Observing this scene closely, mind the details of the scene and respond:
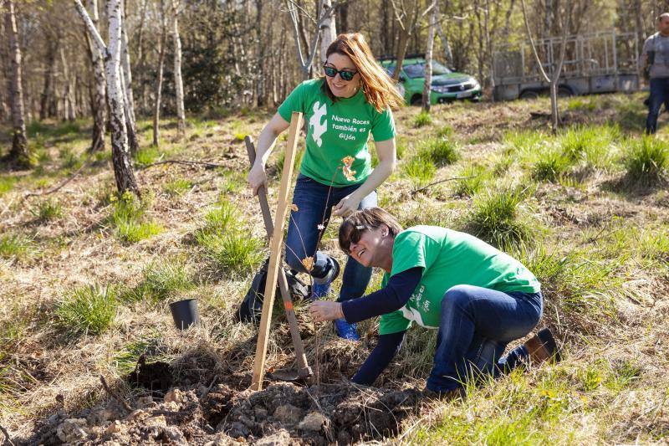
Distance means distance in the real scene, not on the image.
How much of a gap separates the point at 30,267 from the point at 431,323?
393 centimetres

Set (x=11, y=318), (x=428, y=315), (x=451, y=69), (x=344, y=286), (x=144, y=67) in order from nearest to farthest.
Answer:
(x=428, y=315), (x=344, y=286), (x=11, y=318), (x=451, y=69), (x=144, y=67)

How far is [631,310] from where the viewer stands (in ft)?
11.8

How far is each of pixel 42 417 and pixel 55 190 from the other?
14.3 feet

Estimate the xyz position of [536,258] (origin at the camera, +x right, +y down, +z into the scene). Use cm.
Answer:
(135, 23, 387)

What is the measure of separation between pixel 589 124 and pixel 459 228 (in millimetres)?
4398

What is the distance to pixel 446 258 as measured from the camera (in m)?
2.79

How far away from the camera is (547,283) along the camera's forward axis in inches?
145

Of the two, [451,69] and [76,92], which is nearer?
[451,69]

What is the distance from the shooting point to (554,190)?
18.0ft

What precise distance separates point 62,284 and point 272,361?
2.18 m

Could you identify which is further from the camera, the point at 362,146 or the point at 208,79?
the point at 208,79

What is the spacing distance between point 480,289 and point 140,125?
13678mm

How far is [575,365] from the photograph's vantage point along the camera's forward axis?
3064 millimetres

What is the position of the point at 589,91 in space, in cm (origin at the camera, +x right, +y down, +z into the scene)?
(580, -298, 1316)

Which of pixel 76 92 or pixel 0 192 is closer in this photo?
pixel 0 192

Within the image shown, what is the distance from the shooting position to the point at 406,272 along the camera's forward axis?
8.61 ft

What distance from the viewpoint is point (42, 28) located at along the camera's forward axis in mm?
15820

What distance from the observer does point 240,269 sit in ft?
15.2

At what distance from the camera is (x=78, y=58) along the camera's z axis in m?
25.1

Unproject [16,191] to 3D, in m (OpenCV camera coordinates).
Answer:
(-4.53, -0.45, 8.25)

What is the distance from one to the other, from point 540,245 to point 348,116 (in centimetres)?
171

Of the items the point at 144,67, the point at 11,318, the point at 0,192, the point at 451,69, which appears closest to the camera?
the point at 11,318
